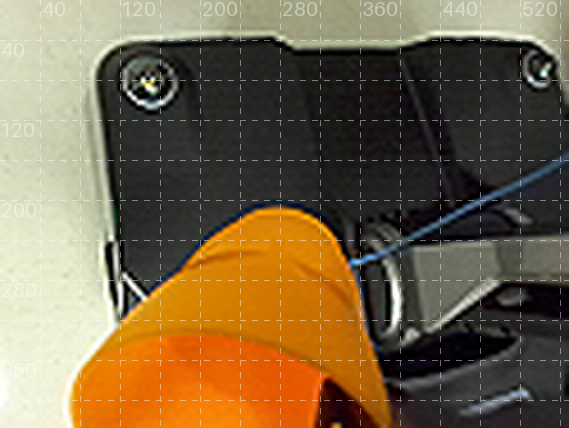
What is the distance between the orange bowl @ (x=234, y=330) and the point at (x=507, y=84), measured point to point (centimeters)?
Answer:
About 60.8 cm apart.
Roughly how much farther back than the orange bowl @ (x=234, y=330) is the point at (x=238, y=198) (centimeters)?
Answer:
The point at (x=238, y=198) is farther by 32.5 cm.
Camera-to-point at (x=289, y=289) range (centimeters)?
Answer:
Depth: 13.8 cm.
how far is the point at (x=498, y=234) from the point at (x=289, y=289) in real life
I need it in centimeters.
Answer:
My estimate is 24.3 cm.
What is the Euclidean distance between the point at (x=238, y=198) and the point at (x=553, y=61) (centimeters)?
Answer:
The distance is about 49.9 cm.
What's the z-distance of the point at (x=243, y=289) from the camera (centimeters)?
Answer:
13.4 cm, roughly.
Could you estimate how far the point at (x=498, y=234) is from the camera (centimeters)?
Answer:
The depth is 31.8 cm.
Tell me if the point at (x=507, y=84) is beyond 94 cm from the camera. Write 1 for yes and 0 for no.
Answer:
0
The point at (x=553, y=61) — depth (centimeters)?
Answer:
It's about 58.7 cm away.
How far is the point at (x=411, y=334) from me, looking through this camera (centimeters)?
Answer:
About 39.8 cm from the camera.
